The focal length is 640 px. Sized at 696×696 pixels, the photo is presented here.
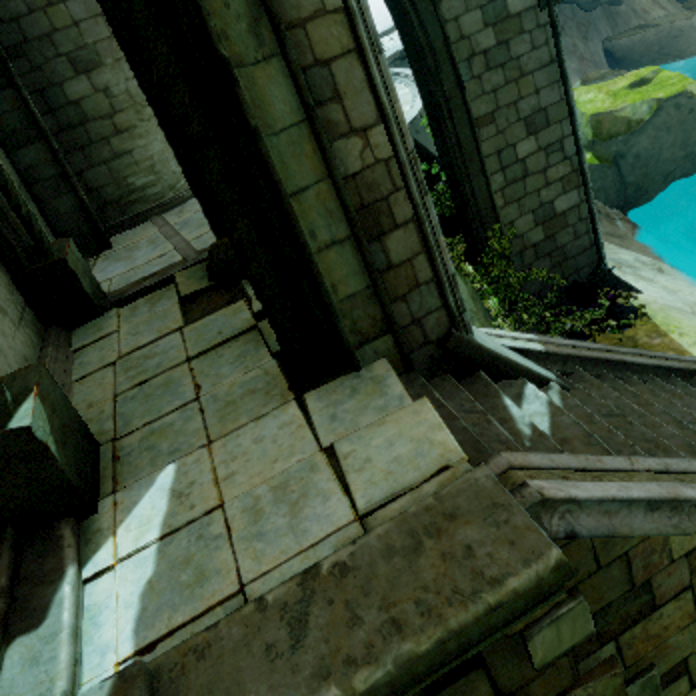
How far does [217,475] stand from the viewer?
5.08m

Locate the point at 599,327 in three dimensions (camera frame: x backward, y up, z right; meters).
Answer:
(-10.37, 0.39, 4.13)

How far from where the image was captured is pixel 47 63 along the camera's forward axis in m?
11.0

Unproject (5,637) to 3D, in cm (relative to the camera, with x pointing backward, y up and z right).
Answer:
(-425, -173, -209)

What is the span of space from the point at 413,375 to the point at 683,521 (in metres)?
2.33

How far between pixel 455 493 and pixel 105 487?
3.00 metres

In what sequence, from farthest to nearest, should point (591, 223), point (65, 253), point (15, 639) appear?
point (591, 223) > point (65, 253) > point (15, 639)

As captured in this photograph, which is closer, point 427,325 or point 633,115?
point 427,325

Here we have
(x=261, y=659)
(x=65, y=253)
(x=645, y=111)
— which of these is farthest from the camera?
(x=645, y=111)

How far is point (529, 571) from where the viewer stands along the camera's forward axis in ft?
11.2

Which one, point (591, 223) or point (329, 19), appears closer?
point (329, 19)

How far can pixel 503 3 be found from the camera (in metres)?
8.58

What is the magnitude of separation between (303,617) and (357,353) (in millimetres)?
2304

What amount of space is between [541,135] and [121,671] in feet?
29.4

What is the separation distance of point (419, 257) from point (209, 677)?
131 inches

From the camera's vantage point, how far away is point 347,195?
4.85 metres

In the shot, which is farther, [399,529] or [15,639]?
[15,639]

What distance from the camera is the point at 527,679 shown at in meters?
4.44

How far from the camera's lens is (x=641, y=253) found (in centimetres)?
1405

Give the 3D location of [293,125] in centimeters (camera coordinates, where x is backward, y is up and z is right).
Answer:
(-451, 164, -40)

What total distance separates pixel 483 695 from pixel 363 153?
3.83 meters

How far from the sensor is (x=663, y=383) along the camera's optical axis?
7.37m

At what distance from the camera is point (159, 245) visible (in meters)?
10.8
